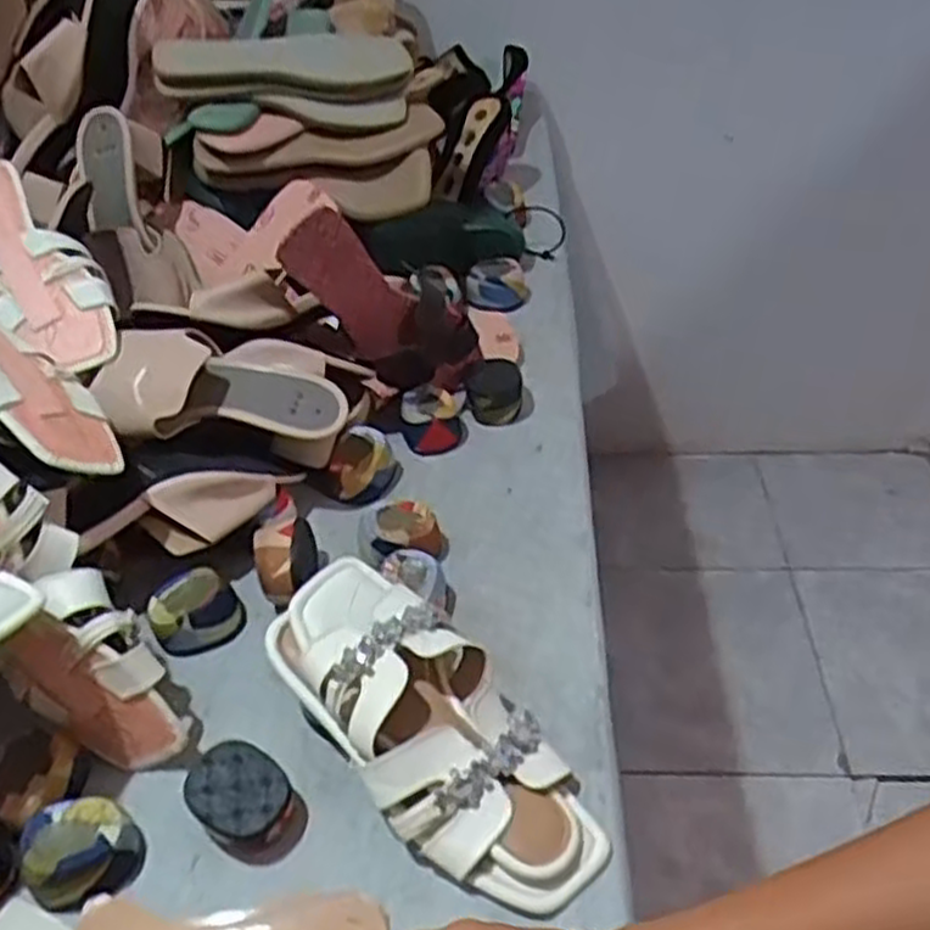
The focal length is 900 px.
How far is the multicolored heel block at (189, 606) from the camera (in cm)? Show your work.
Edges: (154, 636), (236, 593)
True size ≈ 6.7 cm
Size in pixels = √((236 - 154)² + (636 - 593)²) = 93 px
Distance = focal length × true size / size in pixels = 900 × 6.7 / 93 = 64.8 cm
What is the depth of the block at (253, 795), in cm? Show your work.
Edges: (205, 752), (286, 855)
True size ≈ 7.8 cm
Size in pixels = √((286 - 205)² + (855 - 752)²) = 131 px
Distance = focal length × true size / size in pixels = 900 × 7.8 / 131 = 53.6 cm
